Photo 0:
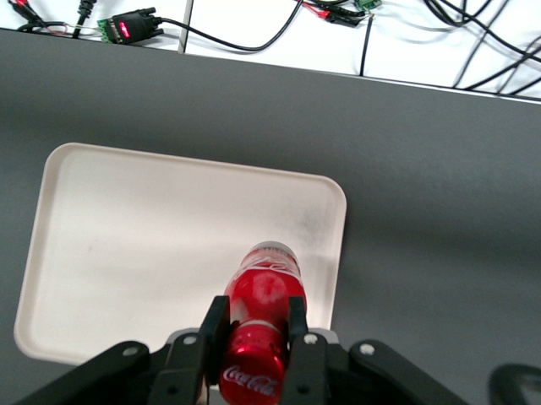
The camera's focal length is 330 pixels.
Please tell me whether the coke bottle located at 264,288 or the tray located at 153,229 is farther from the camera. tray
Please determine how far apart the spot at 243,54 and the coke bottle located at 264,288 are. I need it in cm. 35.4
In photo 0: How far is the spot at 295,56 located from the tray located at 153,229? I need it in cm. 28.4
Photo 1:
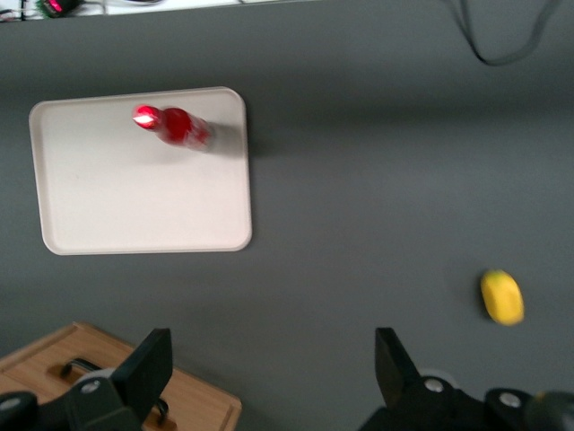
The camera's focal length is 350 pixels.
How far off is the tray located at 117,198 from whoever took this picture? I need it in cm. 59.8
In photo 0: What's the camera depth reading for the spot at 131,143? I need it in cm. 40.9
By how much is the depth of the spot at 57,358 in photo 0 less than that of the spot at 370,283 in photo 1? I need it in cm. 18.0
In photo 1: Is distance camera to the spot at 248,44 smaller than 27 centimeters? No.
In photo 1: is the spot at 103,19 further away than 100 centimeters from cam No.
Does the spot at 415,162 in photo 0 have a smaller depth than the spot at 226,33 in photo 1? Yes.
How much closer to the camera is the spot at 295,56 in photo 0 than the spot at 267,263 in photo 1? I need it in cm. 17.0
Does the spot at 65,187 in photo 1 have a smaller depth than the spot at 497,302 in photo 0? No.
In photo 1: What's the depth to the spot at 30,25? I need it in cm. 58.1
